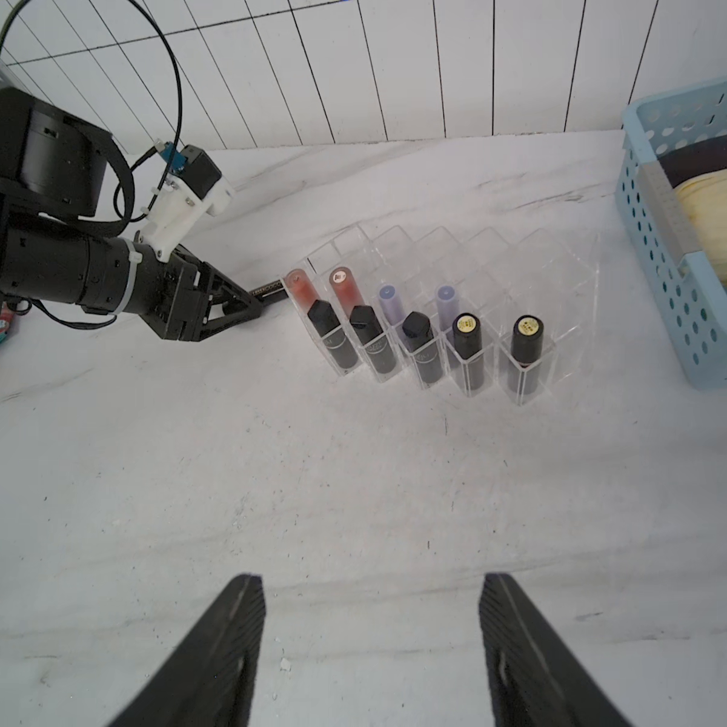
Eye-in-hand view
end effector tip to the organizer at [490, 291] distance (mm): 328
